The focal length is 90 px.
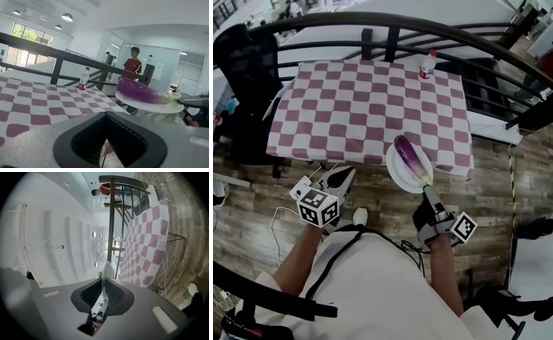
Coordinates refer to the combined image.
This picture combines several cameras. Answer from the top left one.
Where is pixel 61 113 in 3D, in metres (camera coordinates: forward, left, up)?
(0.473, 0.226, -0.163)

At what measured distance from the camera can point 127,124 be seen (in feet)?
0.275

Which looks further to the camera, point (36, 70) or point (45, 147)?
point (36, 70)

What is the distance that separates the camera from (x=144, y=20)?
1921 millimetres

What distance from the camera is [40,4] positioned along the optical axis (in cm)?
324.4

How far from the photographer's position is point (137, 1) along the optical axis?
2019 mm

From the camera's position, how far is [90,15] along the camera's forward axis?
3.997 m

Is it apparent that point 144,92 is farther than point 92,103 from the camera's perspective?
No

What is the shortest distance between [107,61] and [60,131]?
2.961 metres

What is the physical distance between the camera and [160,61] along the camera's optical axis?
139.75 inches

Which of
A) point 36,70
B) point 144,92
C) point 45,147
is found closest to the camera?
point 45,147

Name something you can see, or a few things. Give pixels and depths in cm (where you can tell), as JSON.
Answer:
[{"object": "tabletop", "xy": [8, 108]}, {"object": "plate", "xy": [151, 105]}, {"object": "eggplant", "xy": [141, 92], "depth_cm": 21.1}]

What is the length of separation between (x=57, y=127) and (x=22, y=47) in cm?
83.0

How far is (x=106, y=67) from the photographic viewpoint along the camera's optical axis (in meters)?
1.107

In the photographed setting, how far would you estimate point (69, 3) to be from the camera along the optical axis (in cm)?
345.2

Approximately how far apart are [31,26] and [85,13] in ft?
11.359

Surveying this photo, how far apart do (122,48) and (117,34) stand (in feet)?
2.940

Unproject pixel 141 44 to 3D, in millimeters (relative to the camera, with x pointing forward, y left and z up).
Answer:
(4260, -1875, 1922)
